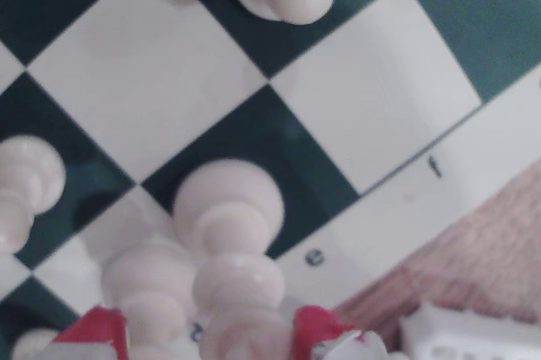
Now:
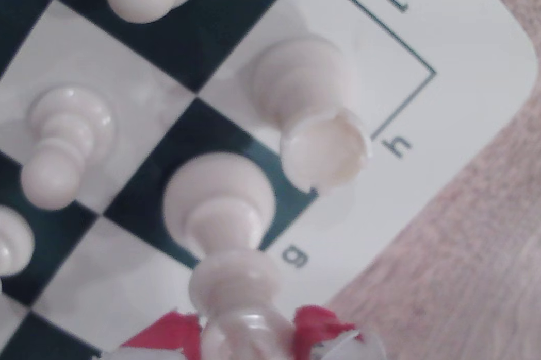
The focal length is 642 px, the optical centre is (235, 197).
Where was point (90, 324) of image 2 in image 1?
[336, 114]
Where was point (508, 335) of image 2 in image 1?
out of view
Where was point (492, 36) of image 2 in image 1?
out of view
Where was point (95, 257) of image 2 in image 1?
[379, 29]
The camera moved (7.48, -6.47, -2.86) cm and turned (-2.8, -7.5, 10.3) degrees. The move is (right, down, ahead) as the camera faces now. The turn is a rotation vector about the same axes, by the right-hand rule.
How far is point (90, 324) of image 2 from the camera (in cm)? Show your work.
Match in image 1: (336, 114)
Lens distortion: too large to triangulate
Depth by eye ≈ 16.4 cm
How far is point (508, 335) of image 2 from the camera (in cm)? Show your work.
Match in image 1: out of view, so can't triangulate
Depth by eye ≈ 17.7 cm
